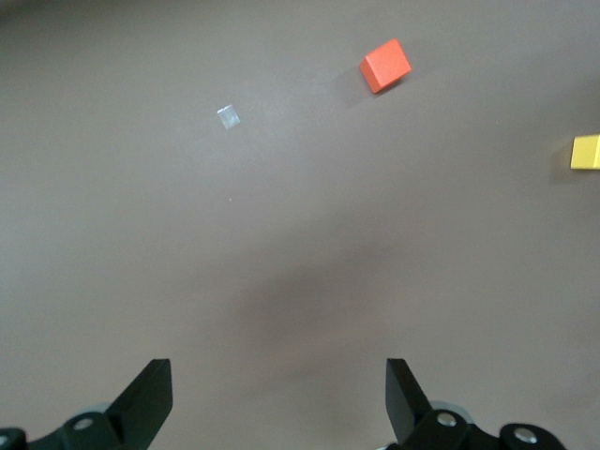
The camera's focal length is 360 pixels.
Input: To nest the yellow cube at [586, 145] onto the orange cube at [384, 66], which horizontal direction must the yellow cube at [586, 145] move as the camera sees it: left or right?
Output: left
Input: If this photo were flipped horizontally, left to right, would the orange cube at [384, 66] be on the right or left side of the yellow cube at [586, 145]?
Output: right
